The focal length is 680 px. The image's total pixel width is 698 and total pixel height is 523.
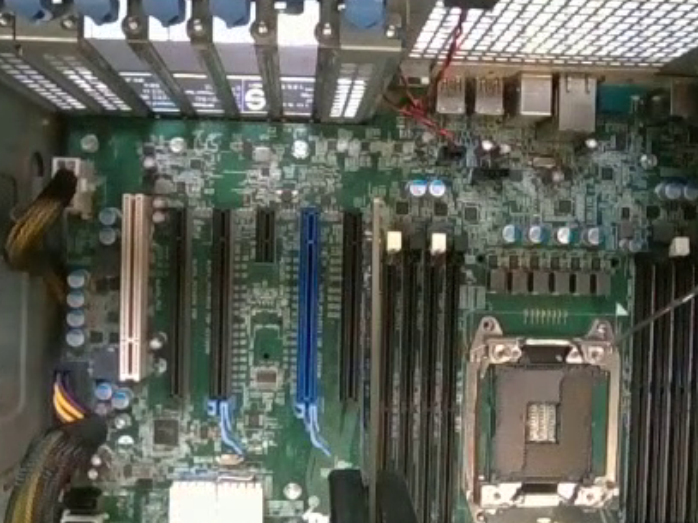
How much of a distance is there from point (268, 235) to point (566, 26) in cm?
15.2

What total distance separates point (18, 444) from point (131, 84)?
6.32 inches

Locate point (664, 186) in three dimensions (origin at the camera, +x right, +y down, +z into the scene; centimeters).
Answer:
(15.3, -3.6, 33.4)

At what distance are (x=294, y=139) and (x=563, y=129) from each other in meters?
0.122

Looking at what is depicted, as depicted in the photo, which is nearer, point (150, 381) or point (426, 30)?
point (426, 30)

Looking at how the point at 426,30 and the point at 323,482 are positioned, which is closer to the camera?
the point at 426,30

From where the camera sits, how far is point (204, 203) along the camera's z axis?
0.321m

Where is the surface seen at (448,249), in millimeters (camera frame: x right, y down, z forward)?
(47, -5, 322)

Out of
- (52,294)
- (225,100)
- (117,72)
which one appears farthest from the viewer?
(52,294)

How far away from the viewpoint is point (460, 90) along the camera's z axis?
0.314m

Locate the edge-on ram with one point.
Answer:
(376,362)

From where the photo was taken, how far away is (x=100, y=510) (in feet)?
1.030

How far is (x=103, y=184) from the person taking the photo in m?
0.316

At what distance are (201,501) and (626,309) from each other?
0.226 m

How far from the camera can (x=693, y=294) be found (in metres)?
0.331

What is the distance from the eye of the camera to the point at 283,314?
0.323 m

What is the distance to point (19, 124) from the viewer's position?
0.277m

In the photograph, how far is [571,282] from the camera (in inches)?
12.95
